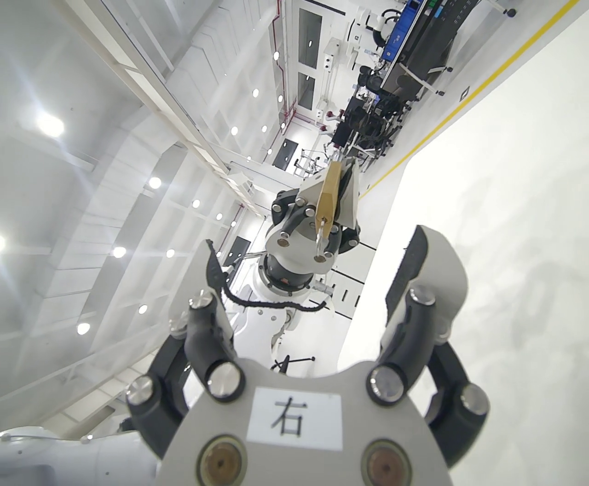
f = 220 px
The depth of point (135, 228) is 390 cm.
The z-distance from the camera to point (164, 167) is 408 cm.
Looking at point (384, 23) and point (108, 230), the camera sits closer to point (384, 23).
